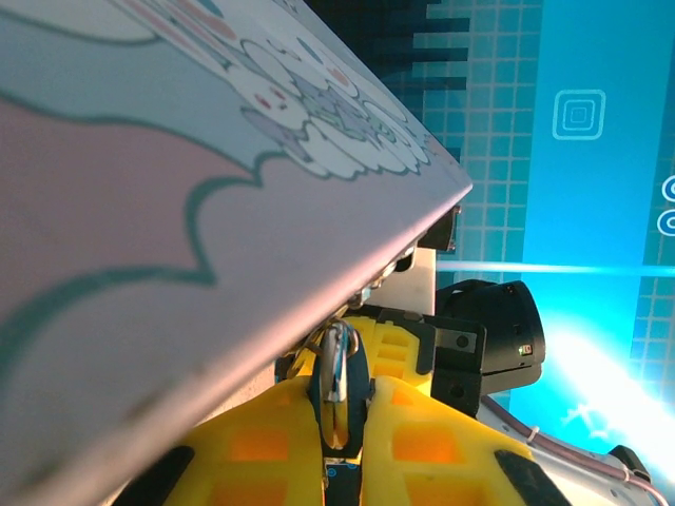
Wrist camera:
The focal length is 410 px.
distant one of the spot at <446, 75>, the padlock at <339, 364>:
the spot at <446, 75>
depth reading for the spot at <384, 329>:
174 millimetres
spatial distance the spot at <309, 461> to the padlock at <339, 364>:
22 millimetres
